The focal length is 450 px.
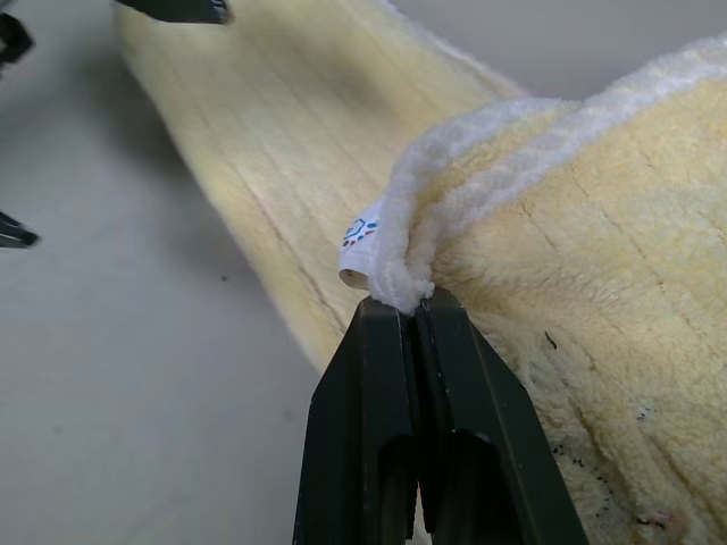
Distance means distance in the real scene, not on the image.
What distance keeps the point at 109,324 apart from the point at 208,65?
0.108m

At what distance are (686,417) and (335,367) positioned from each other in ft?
0.218

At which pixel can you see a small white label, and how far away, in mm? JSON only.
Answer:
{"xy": [361, 233], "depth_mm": 92}

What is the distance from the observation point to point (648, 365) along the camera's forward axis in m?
0.088

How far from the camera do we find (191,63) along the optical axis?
7.11 inches

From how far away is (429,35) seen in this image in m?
0.190

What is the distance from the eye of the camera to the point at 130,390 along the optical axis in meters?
0.147

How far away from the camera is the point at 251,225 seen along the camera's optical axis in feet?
0.459

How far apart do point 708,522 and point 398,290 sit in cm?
6.4

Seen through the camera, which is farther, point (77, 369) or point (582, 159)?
point (77, 369)

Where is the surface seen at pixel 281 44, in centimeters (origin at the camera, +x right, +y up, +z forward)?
(-3.2, 9.5, 18.4)

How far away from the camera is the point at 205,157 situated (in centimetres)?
16.0

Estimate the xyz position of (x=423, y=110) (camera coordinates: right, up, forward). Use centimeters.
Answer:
(2.2, 5.5, 15.2)

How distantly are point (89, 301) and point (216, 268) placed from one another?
0.176ft

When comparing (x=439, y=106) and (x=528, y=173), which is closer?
(x=528, y=173)

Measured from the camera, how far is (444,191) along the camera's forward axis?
4.22 inches

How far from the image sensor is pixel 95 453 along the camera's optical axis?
141mm

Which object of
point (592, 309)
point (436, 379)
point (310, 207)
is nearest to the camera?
point (436, 379)
